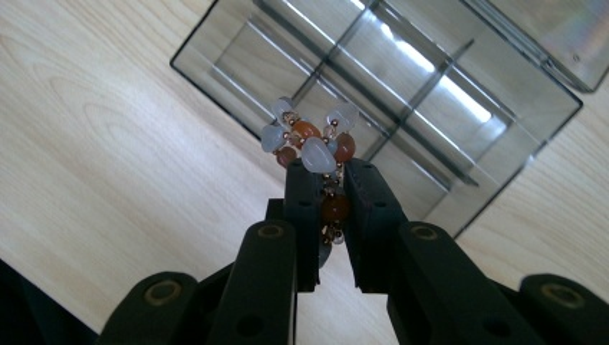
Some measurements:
Query: Tell me: pixel (45, 74) or pixel (313, 258), which is nearer the camera? Tell me briefly.
Result: Pixel (313, 258), by the look of it.
Query: Checking: how far is pixel (392, 227) from my camera right now in meters? A rough figure will do. Tell me briefly.
Result: Approximately 0.08 meters.
Query: Give the 3D distance separating pixel (45, 74) and pixel (23, 23). Answer in meters. A rough figure will do. Tell me briefly.
Result: Around 0.04 meters.
Query: What's the camera depth reading for pixel (148, 167) in meters? A rough figure will do. Tell me briefly.
Result: It's roughly 0.22 meters from the lens.
Query: Where along the depth axis is pixel (23, 23), counting from the camera in meters? A rough figure will do. Tell me briefly.
Result: Maybe 0.22 meters.
